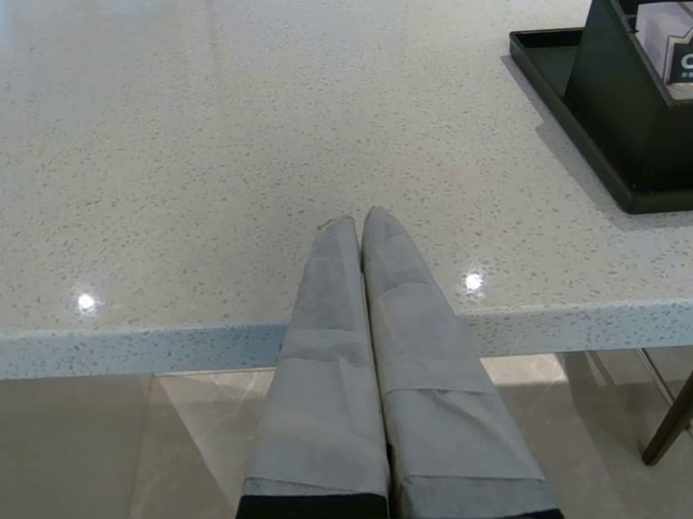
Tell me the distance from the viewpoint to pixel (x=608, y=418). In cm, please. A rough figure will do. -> approx. 130 cm
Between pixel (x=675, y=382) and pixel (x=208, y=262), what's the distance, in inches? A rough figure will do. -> approx. 52 in
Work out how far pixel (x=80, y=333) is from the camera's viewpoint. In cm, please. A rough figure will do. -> approx. 31 cm
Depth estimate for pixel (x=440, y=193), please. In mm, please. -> approx. 399 mm
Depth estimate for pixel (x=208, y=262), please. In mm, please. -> approx. 345 mm
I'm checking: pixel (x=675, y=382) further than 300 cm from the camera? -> no
